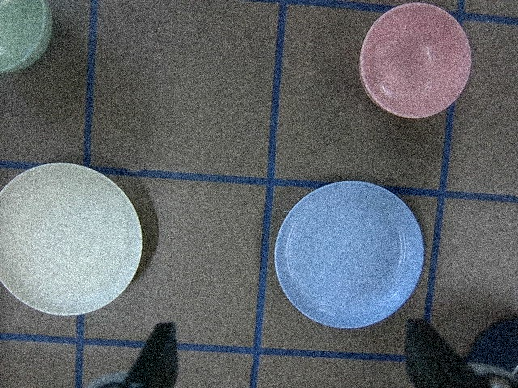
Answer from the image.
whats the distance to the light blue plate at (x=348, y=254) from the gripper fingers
~38.0cm
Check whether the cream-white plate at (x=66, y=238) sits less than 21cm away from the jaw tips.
No
